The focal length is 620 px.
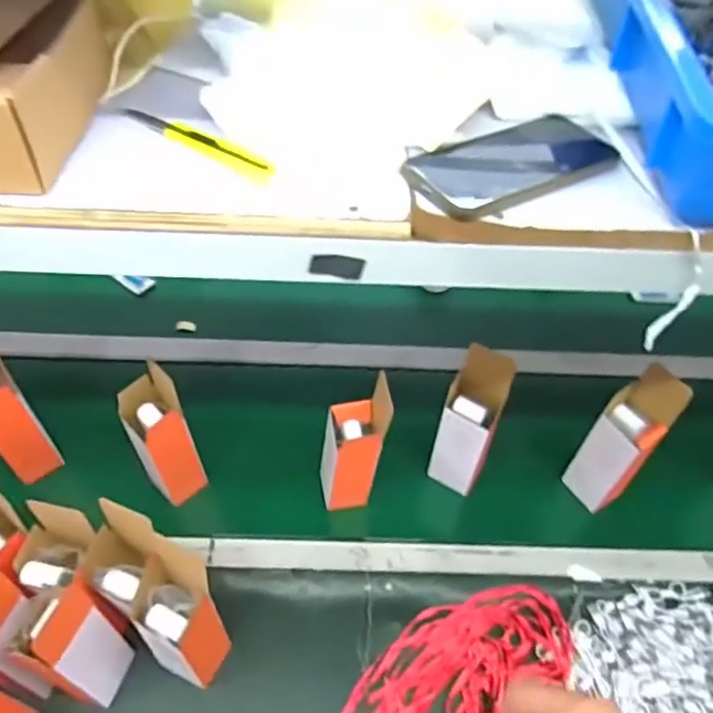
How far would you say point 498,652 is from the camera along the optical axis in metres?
0.745

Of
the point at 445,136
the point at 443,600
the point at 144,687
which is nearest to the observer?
the point at 445,136

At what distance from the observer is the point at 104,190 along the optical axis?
434 mm

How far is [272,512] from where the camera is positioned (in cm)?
125.4

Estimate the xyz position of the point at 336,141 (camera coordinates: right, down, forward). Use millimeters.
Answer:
(-16, -169, 484)

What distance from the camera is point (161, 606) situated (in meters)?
0.609

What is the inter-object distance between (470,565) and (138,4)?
738 mm

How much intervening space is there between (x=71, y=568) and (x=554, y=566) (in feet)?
1.947

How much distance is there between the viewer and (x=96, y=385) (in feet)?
3.168

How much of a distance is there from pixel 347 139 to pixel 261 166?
81mm

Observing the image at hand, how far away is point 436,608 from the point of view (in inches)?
31.29

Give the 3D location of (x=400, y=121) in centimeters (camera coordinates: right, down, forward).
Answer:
(3.4, -18.5, 48.5)

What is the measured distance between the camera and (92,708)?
0.703 m

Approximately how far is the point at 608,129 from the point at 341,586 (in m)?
0.615

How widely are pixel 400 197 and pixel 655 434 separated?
509 millimetres

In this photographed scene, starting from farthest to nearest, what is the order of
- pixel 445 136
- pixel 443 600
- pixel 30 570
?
pixel 443 600, pixel 30 570, pixel 445 136

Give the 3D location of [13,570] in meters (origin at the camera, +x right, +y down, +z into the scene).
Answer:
(-0.341, 0.212, 0.613)

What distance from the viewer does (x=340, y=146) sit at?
483 millimetres

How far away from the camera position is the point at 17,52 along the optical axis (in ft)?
1.320

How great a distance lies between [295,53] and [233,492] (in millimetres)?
945

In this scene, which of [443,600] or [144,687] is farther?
[443,600]

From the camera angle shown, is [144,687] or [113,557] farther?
[144,687]

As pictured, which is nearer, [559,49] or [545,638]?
[559,49]
